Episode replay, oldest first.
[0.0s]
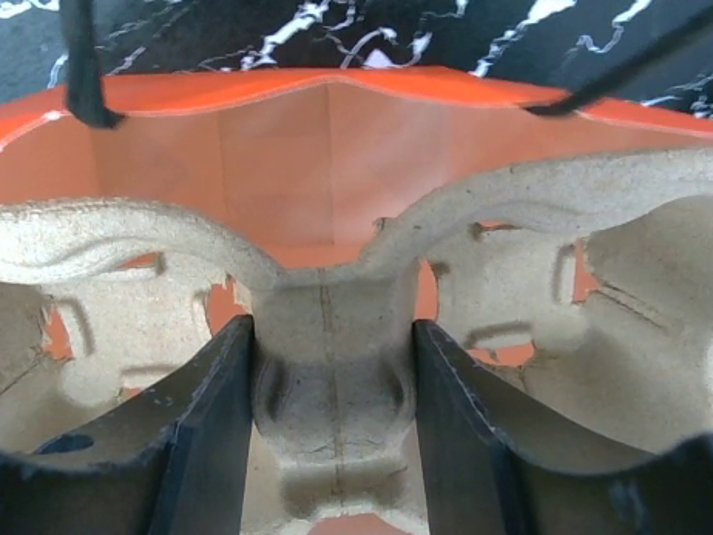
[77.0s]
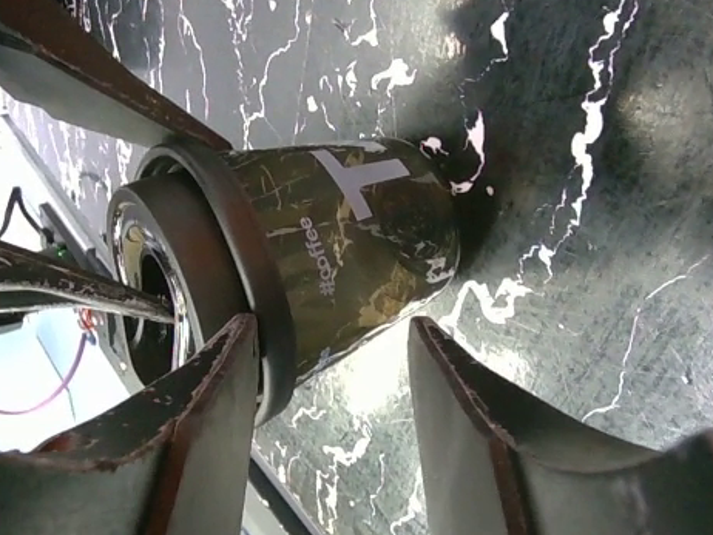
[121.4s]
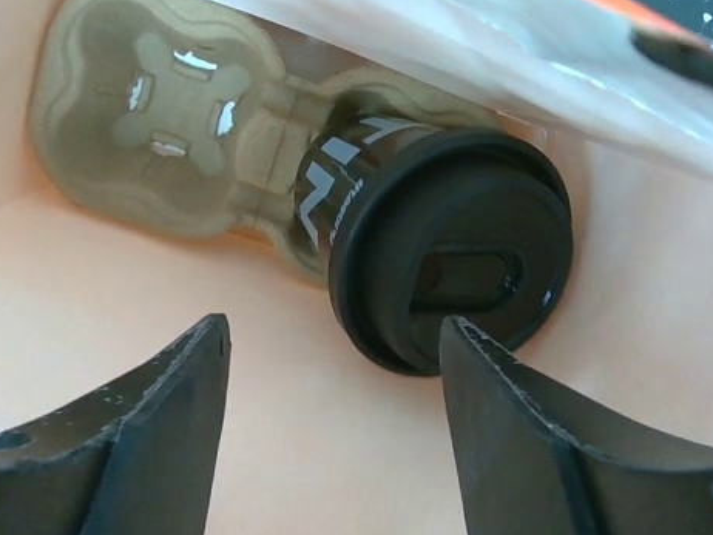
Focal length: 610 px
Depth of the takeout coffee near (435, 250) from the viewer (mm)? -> roughly 187 mm
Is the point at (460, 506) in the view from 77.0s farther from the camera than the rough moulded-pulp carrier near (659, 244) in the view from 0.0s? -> no
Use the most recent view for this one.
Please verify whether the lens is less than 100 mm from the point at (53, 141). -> no
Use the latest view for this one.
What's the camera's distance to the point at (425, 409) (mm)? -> roughly 217 mm
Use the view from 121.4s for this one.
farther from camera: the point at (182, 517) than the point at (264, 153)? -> no
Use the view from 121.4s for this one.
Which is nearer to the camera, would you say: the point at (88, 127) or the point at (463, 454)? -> the point at (463, 454)
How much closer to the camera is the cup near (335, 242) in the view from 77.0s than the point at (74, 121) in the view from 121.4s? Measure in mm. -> 99 mm
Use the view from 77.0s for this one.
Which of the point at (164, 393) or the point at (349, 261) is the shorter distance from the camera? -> the point at (164, 393)
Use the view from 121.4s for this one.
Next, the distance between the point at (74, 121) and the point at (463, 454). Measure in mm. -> roughly 233 mm
